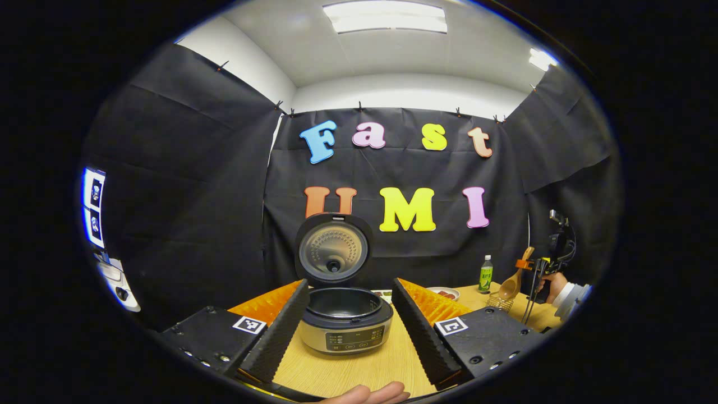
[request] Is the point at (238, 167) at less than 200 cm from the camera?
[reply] yes
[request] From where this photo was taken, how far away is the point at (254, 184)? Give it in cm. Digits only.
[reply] 92.0
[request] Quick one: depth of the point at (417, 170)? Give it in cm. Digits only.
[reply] 100.9
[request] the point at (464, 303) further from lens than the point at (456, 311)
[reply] yes
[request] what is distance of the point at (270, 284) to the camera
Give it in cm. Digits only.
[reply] 87.2
